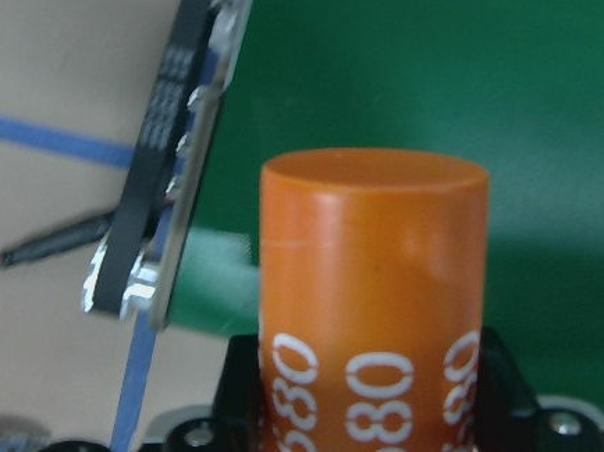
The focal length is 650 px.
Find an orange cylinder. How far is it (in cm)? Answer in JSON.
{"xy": [372, 232], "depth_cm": 11.2}
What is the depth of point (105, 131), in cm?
26.7
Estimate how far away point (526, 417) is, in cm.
11.4
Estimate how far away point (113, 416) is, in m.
0.288
